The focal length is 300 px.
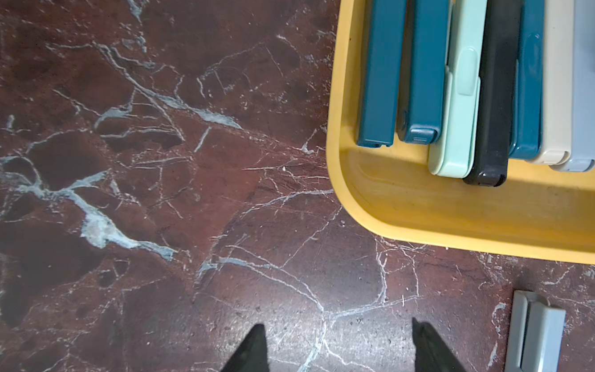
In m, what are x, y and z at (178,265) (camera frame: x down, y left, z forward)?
(0.056, 0.088, 0.248)

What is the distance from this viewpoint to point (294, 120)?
0.246m

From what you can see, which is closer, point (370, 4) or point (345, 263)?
point (370, 4)

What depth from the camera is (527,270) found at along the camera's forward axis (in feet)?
0.853

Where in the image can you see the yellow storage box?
(515, 233)

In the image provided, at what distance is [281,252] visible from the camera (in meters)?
0.250

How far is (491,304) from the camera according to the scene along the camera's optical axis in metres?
0.260

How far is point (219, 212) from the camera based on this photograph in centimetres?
24.7

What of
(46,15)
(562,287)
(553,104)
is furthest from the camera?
(562,287)

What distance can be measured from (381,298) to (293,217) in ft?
0.331

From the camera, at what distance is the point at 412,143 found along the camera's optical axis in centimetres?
23.0

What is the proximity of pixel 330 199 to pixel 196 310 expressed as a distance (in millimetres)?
130

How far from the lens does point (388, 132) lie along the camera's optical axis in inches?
8.39

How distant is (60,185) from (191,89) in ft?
0.363

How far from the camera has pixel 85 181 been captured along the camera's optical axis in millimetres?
243

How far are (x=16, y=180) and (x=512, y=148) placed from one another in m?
0.369

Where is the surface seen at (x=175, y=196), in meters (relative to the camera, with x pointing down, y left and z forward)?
(0.007, 0.091, 0.246)

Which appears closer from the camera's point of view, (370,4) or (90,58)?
(370,4)
